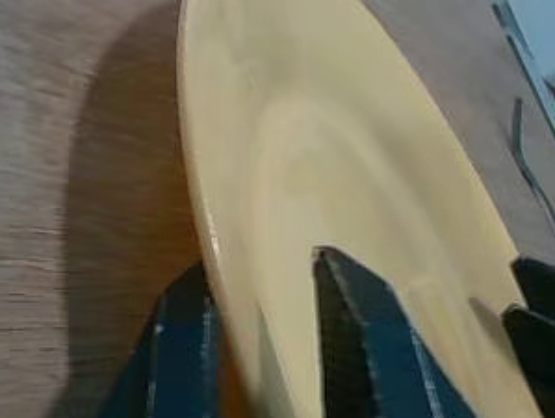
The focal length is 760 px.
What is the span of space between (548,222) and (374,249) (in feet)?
1.021

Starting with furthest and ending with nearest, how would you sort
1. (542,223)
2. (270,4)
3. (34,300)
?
(542,223)
(270,4)
(34,300)

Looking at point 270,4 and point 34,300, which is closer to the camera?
point 34,300

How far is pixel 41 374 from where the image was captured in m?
0.099

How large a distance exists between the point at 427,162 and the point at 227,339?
16.3cm

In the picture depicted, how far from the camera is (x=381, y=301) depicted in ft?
0.302

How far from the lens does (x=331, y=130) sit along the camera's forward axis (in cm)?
21.0

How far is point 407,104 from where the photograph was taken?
0.237m

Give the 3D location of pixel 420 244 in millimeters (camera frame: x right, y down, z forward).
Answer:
(42, 10, 234)

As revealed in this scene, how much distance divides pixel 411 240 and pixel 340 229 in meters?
0.043

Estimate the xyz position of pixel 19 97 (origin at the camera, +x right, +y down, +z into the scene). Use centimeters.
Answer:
(-4.1, -1.8, 11.6)

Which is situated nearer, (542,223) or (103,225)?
(103,225)

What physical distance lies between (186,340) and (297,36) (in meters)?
0.131

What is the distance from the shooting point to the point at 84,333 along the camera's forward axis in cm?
10.8

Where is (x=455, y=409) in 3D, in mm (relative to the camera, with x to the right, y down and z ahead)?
(18, 20, 80)

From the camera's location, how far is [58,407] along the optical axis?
9.9cm

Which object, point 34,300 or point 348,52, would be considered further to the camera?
point 348,52

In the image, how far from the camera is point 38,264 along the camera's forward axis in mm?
106

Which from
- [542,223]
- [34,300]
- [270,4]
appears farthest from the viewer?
[542,223]

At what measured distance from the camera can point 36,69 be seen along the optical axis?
122mm

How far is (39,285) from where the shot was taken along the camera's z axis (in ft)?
0.344

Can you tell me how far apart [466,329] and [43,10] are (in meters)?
0.157

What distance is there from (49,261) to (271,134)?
0.074 meters
